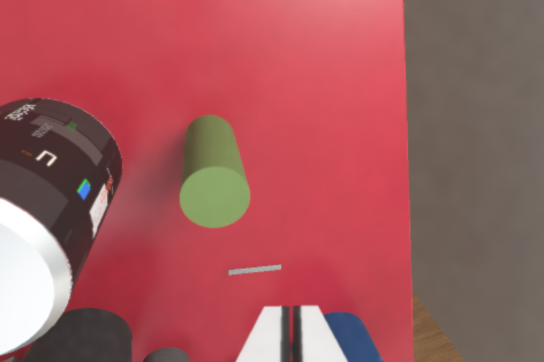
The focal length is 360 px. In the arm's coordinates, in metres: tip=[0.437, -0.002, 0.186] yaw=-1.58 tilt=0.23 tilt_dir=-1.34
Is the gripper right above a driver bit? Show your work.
Driver bit: pixel (255, 269)
Spot straight below the gripper: (238, 140)
Gap right in the picture ≈ 0.005 m
Gap up in the picture ≈ -0.103 m
Picture right, in the arm's axes = (cos(yaw), sin(yaw)) = (cos(-1.58), sin(-1.58)) = (-0.009, -1.000)
Picture up, in the arm's axes = (-sin(yaw), cos(yaw)) = (1.000, -0.009)
Move = gap right × picture right + gap up × picture up = 0.005 × (-0.009, -1.000) + (-0.103) × (1.000, -0.009) = (-0.103, -0.004) m
New position = tip + move = (0.437, -0.002) + (-0.103, -0.004) = (0.334, -0.006) m
Distance to move = √((-0.103)² + (-0.004)²) = 0.103 m
Lined up (within 0.02 m)? 0.103 ≥ 0.02, so no
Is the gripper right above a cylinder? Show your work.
Cylinder: pixel (212, 174)
Spot straight below the gripper: (238, 140)
Gap right in the picture ≈ -0.018 m
Gap up in the picture ≈ 0.015 m (measured parallel to the ground, though from here the point appears below the landing spot)
Picture right, in the arm's axes = (cos(yaw), sin(yaw)) = (cos(-1.58), sin(-1.58)) = (-0.009, -1.000)
Picture up, in the arm's axes = (-sin(yaw), cos(yaw)) = (1.000, -0.009)
Move = gap right × picture right + gap up × picture up = -0.018 × (-0.009, -1.000) + 0.015 × (1.000, -0.009) = (0.015, 0.018) m
New position = tip + move = (0.437, -0.002) + (0.015, 0.018) = (0.452, 0.016) m
Distance to move = √(0.015² + 0.018²) = 0.023 m
Lined up (within 0.02 m)? 0.023 ≥ 0.02, so no
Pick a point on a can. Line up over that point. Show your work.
Can: pixel (48, 209)
Spot straight below the gripper: (238, 140)
Gap right in the picture ≈ -0.075 m
Gap up in the picture ≈ 0.015 m (measured parallel to the ground, though from here the point appears below the landing spot)
Picture right, in the arm's axes = (cos(yaw), sin(yaw)) = (cos(-1.58), sin(-1.58)) = (-0.009, -1.000)
Picture up, in the arm's axes = (-sin(yaw), cos(yaw)) = (1.000, -0.009)
Move = gap right × picture right + gap up × picture up = -0.075 × (-0.009, -1.000) + 0.015 × (1.000, -0.009) = (0.016, 0.075) m
New position = tip + move = (0.437, -0.002) + (0.016, 0.075) = (0.453, 0.073) m
Distance to move = √(0.016² + 0.075²) = 0.077 m
Lined up before the move (within 0.02 m)? 0.077 ≥ 0.02, so no
